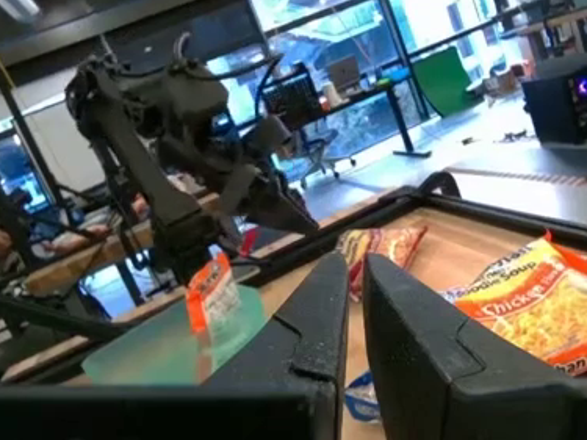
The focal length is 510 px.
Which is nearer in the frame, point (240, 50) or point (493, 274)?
point (493, 274)

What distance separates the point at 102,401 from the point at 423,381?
0.04 meters

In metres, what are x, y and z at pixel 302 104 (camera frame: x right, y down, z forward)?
(0.068, -0.793, 3.448)

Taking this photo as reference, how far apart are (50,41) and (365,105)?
2516mm

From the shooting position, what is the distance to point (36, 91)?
4023 millimetres

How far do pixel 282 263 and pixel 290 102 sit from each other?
109.65 inches

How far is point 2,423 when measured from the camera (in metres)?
0.04

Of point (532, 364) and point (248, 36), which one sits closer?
point (532, 364)

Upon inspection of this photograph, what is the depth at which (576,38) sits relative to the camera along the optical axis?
309.9cm

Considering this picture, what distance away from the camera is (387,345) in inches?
3.34

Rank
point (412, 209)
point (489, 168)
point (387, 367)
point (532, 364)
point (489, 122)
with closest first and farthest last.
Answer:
point (532, 364), point (387, 367), point (412, 209), point (489, 168), point (489, 122)

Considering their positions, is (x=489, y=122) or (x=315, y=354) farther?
(x=489, y=122)

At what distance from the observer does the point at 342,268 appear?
9.6cm

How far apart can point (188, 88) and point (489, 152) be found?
332.2 cm

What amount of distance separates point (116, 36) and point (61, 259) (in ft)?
10.02

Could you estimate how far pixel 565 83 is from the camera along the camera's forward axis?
9.716 ft

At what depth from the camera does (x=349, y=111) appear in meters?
3.67

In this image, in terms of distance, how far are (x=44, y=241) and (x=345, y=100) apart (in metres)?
2.25

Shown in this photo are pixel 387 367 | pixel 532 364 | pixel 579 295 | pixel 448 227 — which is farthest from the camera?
pixel 448 227

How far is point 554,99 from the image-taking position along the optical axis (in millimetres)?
3079

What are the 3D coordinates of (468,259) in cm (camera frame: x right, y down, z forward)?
(21.6, 4.8, 61.8)

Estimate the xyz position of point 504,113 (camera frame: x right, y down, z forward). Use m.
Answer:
(1.643, -0.827, 3.835)

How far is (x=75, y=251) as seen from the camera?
1.60 m
